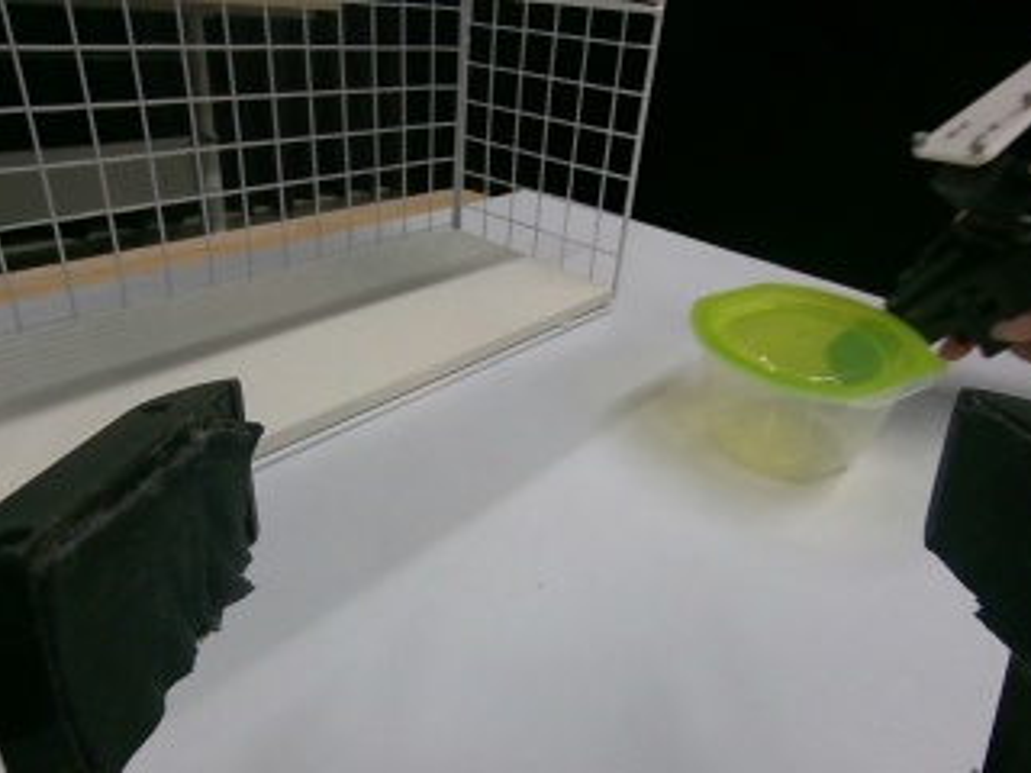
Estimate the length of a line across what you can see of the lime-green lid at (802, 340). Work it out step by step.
True size ≈ 11.0 cm
Edges: (695, 328), (935, 355)
Apparent size = sqrt((935 - 695)^2 + (355 - 328)^2) = 242 px
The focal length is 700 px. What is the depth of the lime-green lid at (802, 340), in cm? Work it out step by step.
Depth = focal length * true size / apparent size = 700 * 11.0 / 242 = 31.8 cm
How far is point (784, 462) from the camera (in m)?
0.329
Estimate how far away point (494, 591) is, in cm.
25.3
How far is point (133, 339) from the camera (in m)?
0.353
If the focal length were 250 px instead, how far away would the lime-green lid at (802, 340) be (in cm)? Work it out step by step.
Depth = focal length * true size / apparent size = 250 * 11.0 / 242 = 11.4 cm
